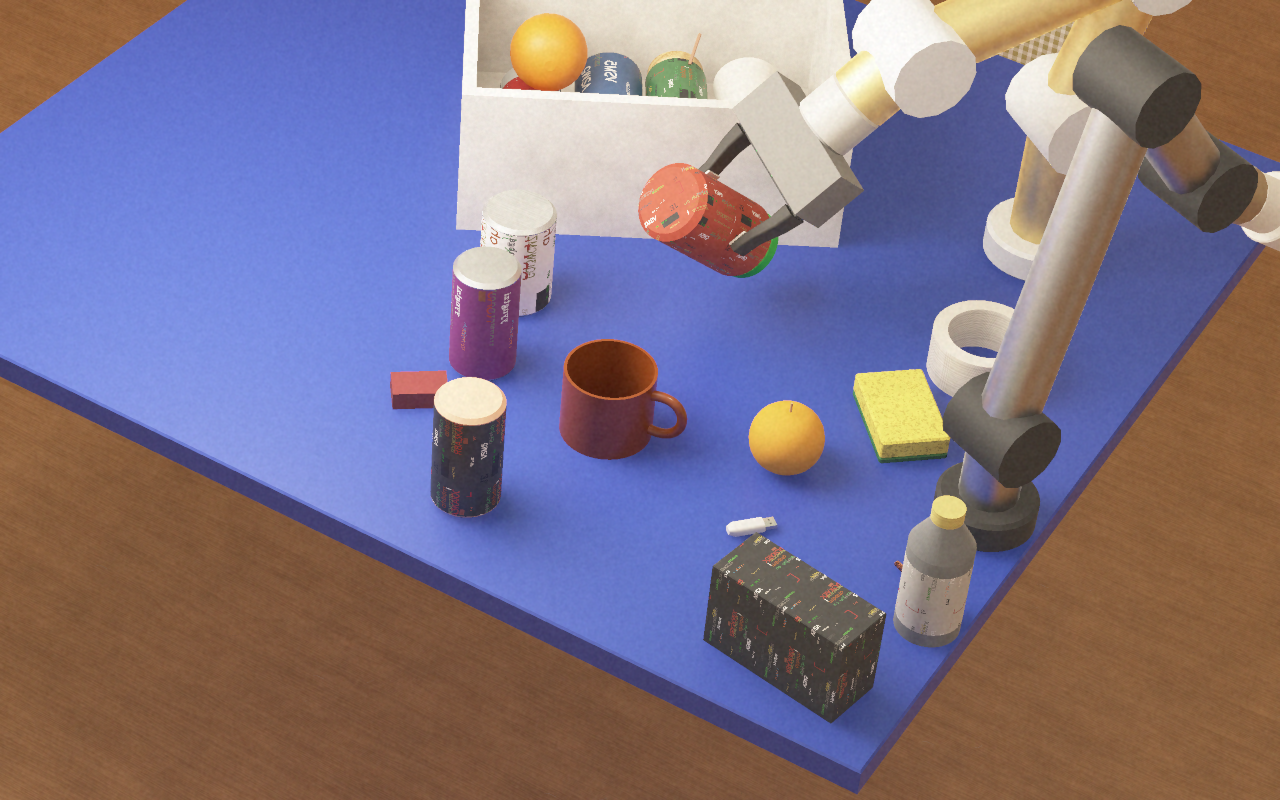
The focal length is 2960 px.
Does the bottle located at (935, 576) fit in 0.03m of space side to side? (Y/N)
N
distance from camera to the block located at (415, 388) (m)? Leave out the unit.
2.85
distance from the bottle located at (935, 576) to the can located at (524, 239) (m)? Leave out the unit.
0.57
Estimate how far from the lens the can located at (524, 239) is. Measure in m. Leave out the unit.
2.91
